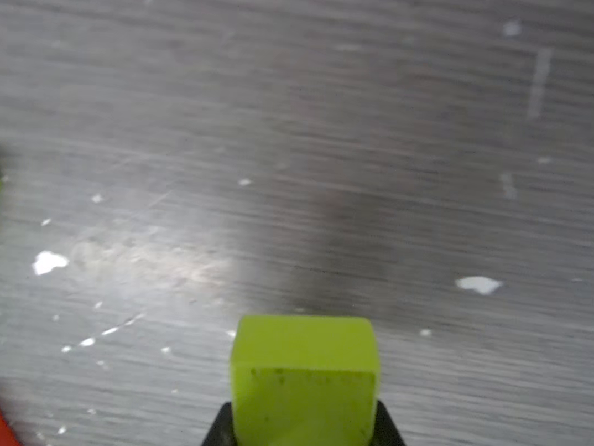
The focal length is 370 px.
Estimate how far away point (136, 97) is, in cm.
10.0
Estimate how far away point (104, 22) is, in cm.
9.5
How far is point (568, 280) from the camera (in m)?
0.112
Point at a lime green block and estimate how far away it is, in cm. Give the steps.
Pixel: (305, 366)
Opposite edges: (234, 425), (372, 425)
Span in pixels = 372 - 234 = 138 px
True span ≈ 2.8 cm
Distance = focal length × true span / span in pixels = 370 × 2.8 / 138 = 7.5 cm
